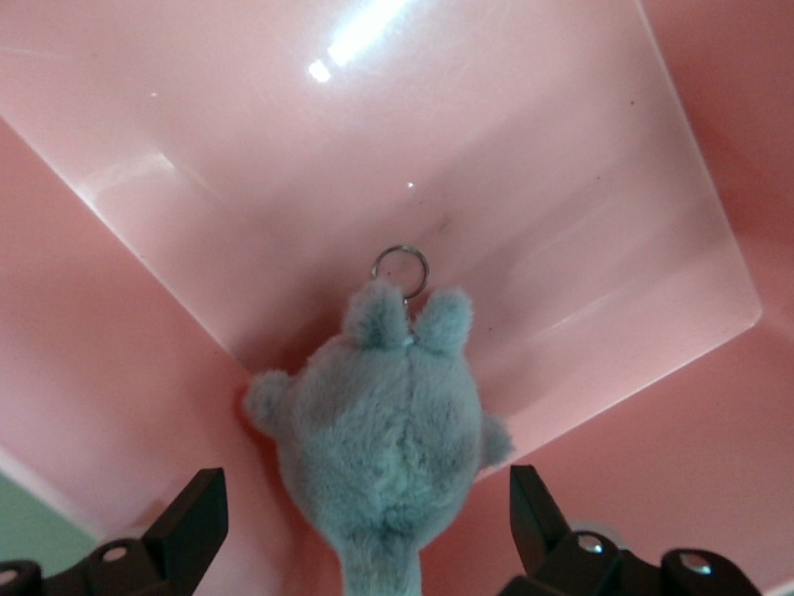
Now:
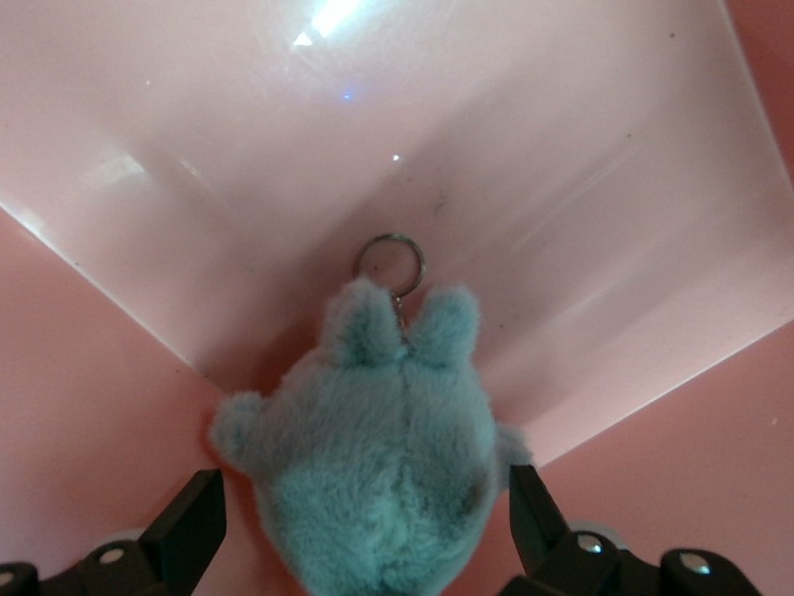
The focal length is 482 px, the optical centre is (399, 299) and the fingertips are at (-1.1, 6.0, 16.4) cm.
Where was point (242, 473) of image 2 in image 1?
[269, 437]
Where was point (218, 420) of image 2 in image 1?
[252, 391]
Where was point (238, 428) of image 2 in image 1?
[269, 398]
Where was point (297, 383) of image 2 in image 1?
[322, 360]
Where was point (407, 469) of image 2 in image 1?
[409, 429]
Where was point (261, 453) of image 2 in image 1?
[288, 417]
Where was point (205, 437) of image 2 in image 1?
[239, 406]
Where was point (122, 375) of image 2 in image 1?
[174, 350]
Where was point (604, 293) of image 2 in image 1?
[577, 308]
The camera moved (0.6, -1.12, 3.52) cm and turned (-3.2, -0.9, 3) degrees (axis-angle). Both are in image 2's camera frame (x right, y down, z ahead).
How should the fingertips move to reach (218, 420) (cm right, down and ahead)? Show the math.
Match in image 1: (252, 391)
Lens distortion: small
With the camera's turn undone = (252, 391) rotated by (3.2, 0.9, -3) degrees = (266, 370)
Parallax in y = 370 - 420 = -50 px
Pixels from centre = 370 - 299 = 71 px
Depth = (focal length × move down - pixels from centre × move ahead) / parallax = (482 × (-1.12) - 71 × 3.52) / (-50) = (-539.84 - 249.92) / (-50) = -789.76 / (-50) = 15.8 cm
Right of the camera = (x - centre x) × depth / focal length = (218 - 399) × 15.8 / 482 = -5.9 cm
Down from the camera = (y - centre y) × depth / focal length = (420 - 299) × 15.8 / 482 = 4.0 cm
From the fingertips = (right, down, depth) - fingertips = (-5.9, 4.0, 15.8) - (-1.1, 6.0, 16.4) = (-4.8, -2.0, -0.6) cm
Would closing now pinch that exact spot? no
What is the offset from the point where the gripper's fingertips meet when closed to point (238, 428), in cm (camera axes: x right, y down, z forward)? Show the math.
Match in image 1: (269, 398)
Lens distortion: small
With the camera's turn undone = (269, 398) rotated by (3.2, 0.9, -3) degrees = (283, 376)
Parallax in y = 376 - 428 = -52 px
Pixels from centre = 376 - 299 = 77 px
Depth = (focal length × move down - pixels from centre × move ahead) / parallax = (482 × (-1.12) - 77 × 3.52) / (-52) = (-539.84 - 271.04) / (-52) = -810.88 / (-52) = 15.6 cm
Right of the camera = (x - centre x) × depth / focal length = (238 - 399) × 15.6 / 482 = -5.2 cm
Down from the camera = (y - centre y) × depth / focal length = (428 - 299) × 15.6 / 482 = 4.2 cm
From the fingertips = (right, down, depth) - fingertips = (-5.2, 4.2, 15.6) - (-1.1, 6.0, 16.4) = (-4.1, -1.8, -0.8) cm
Would closing now pinch that exact spot? no
